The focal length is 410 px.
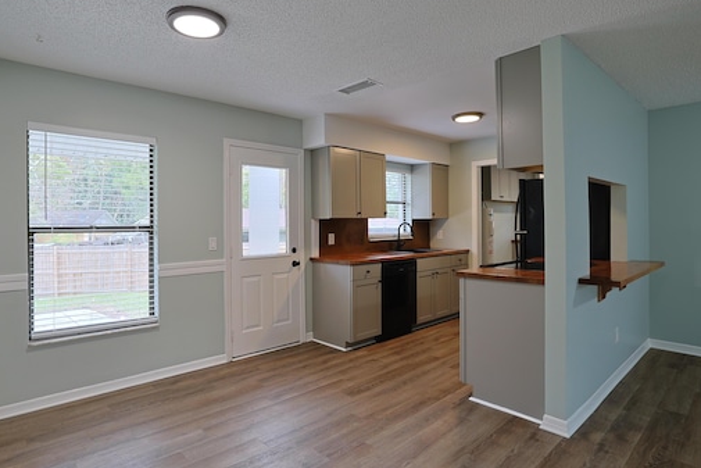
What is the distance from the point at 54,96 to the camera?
2.97 m

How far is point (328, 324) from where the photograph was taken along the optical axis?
4.48 metres

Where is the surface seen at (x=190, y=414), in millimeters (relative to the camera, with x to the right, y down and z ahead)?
(-1107, 1247, 2824)

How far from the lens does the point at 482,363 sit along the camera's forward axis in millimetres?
2985

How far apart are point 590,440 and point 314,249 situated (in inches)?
119

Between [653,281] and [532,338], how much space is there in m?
2.54

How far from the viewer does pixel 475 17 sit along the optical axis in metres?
2.33

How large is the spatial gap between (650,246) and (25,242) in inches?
221

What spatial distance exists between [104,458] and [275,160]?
2.91m

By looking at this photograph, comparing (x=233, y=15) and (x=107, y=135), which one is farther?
(x=107, y=135)

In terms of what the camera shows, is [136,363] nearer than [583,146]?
No

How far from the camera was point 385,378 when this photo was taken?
3.50m

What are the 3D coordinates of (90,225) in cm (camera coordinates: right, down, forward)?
(-202, -6, 314)

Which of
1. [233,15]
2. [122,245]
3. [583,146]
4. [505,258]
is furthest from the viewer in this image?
[505,258]

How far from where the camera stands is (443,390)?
10.6ft

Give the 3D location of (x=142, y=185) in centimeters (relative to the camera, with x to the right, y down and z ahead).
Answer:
(-176, -41, 341)

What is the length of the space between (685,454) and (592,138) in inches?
78.3

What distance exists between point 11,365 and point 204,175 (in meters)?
2.00

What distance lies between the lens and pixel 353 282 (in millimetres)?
4280

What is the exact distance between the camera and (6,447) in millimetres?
2388

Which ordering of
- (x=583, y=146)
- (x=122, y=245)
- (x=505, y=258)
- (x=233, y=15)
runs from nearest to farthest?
(x=233, y=15) → (x=583, y=146) → (x=122, y=245) → (x=505, y=258)

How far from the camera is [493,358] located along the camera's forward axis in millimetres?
2922

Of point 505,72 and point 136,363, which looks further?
point 136,363
